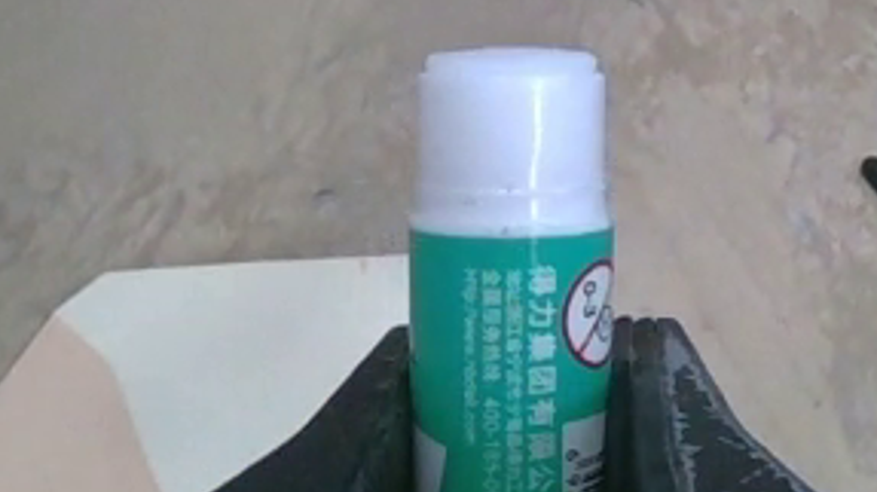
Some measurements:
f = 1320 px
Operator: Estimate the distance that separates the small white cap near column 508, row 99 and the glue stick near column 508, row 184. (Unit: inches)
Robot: 0.3
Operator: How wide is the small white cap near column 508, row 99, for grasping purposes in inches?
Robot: 0.7
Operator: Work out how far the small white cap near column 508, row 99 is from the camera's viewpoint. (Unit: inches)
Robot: 4.6
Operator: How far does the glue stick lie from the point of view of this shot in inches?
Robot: 4.6
